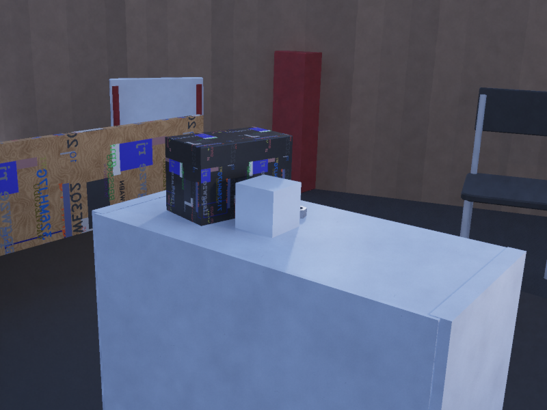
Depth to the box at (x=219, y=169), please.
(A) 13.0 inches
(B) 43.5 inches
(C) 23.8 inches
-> (C)
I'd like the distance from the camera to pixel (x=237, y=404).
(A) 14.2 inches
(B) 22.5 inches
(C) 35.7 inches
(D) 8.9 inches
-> (B)
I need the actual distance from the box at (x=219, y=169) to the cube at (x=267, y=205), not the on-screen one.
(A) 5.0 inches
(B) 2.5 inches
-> (B)
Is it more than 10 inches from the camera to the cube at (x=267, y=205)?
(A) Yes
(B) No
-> (A)
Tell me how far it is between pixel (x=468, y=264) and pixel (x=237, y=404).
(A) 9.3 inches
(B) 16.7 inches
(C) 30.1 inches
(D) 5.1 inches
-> (A)
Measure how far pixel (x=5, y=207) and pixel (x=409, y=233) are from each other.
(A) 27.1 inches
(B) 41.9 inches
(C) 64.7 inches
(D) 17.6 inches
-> (B)
